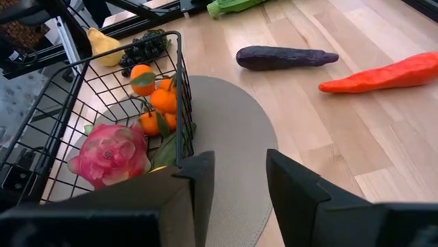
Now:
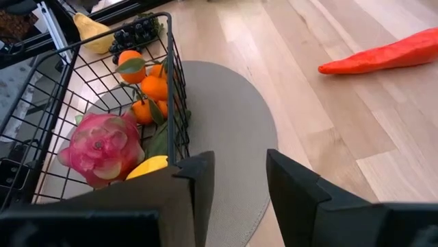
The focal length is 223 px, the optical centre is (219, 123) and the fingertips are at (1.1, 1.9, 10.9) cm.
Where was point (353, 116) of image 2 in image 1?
[352, 133]
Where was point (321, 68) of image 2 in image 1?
[321, 86]
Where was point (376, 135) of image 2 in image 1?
[374, 152]
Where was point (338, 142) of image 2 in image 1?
[337, 158]
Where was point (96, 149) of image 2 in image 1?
[106, 158]
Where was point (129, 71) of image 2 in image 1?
[141, 85]
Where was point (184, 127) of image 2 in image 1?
[189, 139]
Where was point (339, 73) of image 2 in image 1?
[339, 91]
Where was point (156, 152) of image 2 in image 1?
[162, 163]
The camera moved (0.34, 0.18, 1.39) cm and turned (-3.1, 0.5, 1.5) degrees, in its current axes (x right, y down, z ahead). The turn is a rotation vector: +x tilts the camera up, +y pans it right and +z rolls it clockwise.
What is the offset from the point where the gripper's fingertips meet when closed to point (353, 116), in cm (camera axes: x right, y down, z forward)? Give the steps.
In image 1: (352, 133)
Lens distortion: small
With the camera's turn undone = (352, 133) rotated by (3.1, -0.5, -1.5) degrees = (349, 117)
Disparity in x = 349 − 353 = -4 px, too small to triangulate
Depth ≈ 27.9 cm
Right of the camera ≈ 17.0 cm
Down from the camera ≈ -0.9 cm
From the fingertips = (right, down, depth) − fingertips = (17.0, -0.9, 27.9) − (1.1, 1.9, 10.9) = (15.9, -2.8, 17.0) cm
Would closing now pinch that exact spot? no
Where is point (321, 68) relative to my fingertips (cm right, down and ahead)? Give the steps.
In image 1: (321, 86)
Lens distortion: small
With the camera's turn undone = (321, 86) rotated by (3.1, -0.5, -1.5) degrees = (319, 71)
Disparity in y = 71 − 68 = 3 px, too small to triangulate
Depth ≈ 31.4 cm
Right of the camera = (x − centre x) × depth / focal length = (321 − 219) × 31.4 / 223 = 14.4 cm
Down from the camera = (y − centre y) × depth / focal length = (68 − 123) × 31.4 / 223 = -7.7 cm
From the fingertips = (right, down, depth) − fingertips = (14.4, -7.7, 31.4) − (1.1, 1.9, 10.9) = (13.3, -9.6, 20.5) cm
Would closing now pinch that exact spot? no
